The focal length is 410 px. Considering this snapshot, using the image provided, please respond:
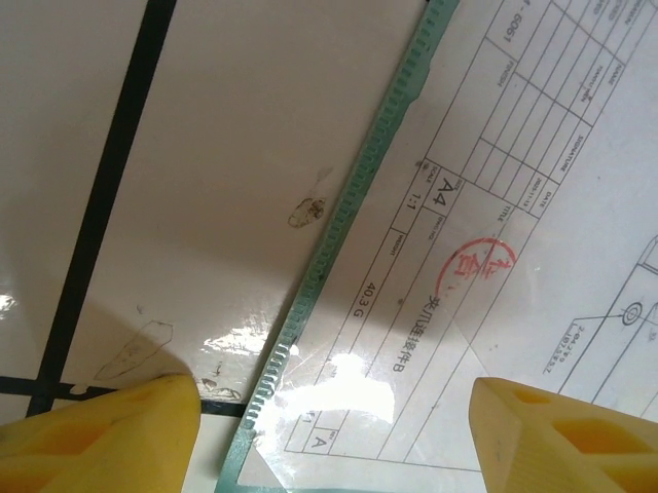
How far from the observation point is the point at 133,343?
0.270ft

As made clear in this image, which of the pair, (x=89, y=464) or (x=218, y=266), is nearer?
(x=89, y=464)

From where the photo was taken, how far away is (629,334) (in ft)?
0.449

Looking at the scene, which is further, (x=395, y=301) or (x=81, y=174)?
(x=395, y=301)

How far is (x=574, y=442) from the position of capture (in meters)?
0.072

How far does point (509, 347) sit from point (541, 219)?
0.130 ft

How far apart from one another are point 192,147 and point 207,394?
55mm

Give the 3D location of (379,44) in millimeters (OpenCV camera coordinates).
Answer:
(10, -39, 77)

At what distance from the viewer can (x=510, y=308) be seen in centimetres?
11.4

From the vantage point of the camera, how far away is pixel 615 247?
0.119 m

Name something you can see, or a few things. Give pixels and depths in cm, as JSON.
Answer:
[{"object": "toothed green strip", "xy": [339, 236], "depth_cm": 8.8}, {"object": "red stamp", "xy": [478, 267], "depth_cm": 10.4}]

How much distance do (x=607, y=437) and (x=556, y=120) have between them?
0.068 m

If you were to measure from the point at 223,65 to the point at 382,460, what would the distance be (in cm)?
11.2

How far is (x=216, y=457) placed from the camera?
0.099 metres

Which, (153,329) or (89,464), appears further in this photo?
(153,329)

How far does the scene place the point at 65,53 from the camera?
6.2 cm

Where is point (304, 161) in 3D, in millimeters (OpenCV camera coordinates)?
(-4, -17, 80)

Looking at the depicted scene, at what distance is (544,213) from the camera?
0.344 ft
